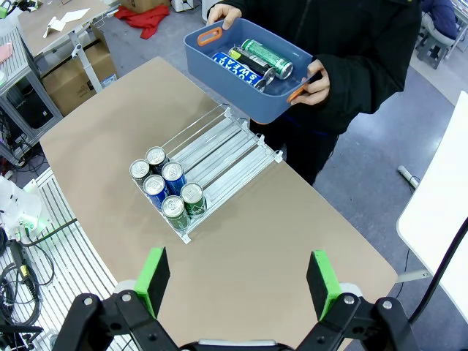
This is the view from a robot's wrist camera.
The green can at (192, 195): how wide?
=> 1.8 in
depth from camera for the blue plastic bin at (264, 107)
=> 21.6 in
